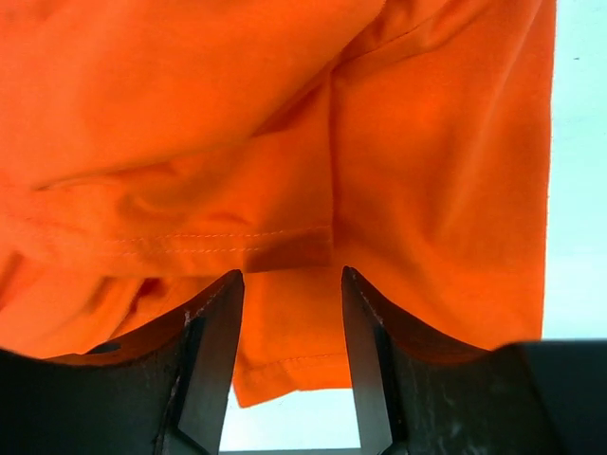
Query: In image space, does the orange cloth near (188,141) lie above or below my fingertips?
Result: above
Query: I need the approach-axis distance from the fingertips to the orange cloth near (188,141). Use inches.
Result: 0.5
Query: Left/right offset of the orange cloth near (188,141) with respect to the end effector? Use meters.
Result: left: 0.030
